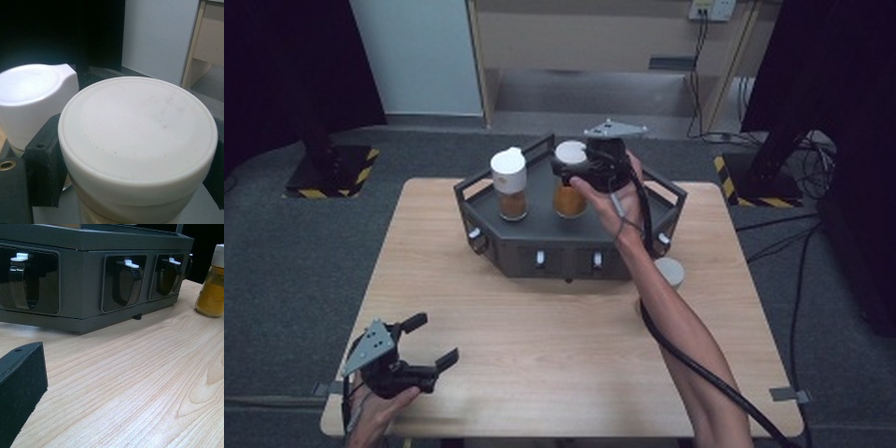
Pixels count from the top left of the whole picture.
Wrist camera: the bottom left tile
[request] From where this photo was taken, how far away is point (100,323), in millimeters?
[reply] 322 millimeters
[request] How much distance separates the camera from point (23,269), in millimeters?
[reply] 246 millimeters
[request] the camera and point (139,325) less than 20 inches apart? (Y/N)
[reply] Y
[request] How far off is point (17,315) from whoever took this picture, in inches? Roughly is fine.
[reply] 12 inches
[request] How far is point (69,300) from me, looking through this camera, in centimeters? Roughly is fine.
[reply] 29 centimeters
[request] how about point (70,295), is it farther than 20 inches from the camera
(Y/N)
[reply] N
